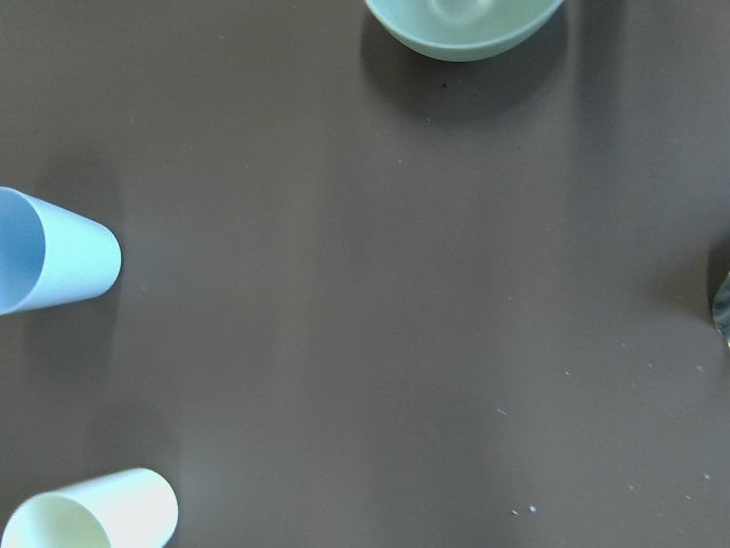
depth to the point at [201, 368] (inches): 14.7
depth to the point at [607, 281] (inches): 12.8
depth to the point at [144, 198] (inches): 15.4
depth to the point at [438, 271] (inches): 13.6
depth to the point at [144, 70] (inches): 15.6
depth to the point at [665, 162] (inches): 12.7
